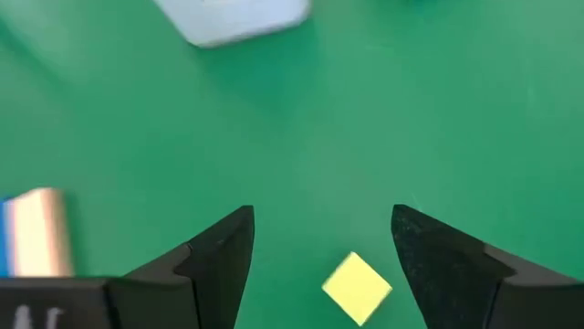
What's the small yellow-green block at column 357, row 288's width? Tell me briefly.

My estimate is 3.1 cm.

depth of the small yellow-green block at column 357, row 288
Tell me briefly.

It's roughly 17.2 cm from the lens.

